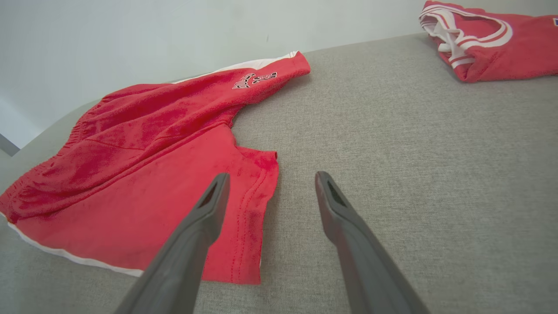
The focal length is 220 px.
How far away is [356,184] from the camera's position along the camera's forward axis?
0.542 feet

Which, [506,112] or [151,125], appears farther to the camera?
[151,125]

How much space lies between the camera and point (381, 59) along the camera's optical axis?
29.2cm

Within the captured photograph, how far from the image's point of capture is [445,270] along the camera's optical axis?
0.119 meters

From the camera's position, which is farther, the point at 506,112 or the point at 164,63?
the point at 164,63

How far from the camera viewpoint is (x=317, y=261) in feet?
0.457

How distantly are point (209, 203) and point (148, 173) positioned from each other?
15.5 cm

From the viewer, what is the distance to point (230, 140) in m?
0.211

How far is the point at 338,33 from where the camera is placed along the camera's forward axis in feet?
1.734

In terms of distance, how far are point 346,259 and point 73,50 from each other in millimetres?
969

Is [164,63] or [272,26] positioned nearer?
[272,26]

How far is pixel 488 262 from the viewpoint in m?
0.116

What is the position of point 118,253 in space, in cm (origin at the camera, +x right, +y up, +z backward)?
(-12.7, -6.4, -16.6)

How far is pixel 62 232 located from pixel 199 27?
575mm

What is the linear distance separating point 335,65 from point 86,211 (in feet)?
1.141

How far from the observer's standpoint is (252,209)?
0.519 feet

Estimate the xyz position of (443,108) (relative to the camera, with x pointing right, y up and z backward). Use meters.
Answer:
(0.156, 0.061, -0.197)
